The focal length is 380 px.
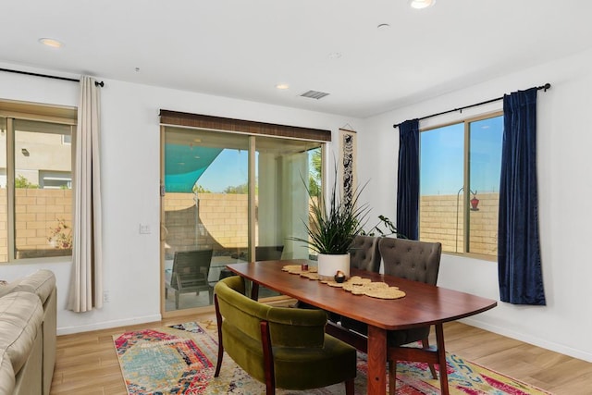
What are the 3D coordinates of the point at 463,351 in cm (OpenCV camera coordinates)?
(150, 138, 343)

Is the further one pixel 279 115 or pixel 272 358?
pixel 279 115

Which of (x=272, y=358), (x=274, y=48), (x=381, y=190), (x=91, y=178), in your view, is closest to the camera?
(x=272, y=358)

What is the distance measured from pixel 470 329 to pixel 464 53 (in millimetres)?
2782

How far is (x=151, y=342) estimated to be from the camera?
139 inches

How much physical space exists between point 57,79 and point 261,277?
115 inches

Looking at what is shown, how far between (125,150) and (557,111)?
4270 mm

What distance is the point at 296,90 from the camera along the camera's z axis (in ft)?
14.5

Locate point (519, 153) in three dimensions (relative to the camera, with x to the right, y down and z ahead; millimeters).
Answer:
(2123, -422, 3645)

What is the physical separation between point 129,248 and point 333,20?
3.08 metres

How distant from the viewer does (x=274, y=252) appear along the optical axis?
204 inches

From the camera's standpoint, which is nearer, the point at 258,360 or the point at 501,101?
the point at 258,360

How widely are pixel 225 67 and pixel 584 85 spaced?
3.20 meters

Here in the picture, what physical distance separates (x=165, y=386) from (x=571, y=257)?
11.5 feet

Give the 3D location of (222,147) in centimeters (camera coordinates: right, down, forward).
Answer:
(-92, -63, 482)

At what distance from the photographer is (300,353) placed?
2.04 metres

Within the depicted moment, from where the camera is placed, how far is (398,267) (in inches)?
124

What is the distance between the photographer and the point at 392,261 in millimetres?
3213

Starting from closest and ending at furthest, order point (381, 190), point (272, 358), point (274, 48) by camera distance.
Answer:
point (272, 358)
point (274, 48)
point (381, 190)

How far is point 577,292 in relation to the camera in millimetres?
3309

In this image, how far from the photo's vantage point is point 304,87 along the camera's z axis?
433 cm

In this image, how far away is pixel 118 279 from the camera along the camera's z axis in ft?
13.3

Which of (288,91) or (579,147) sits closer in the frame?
(579,147)
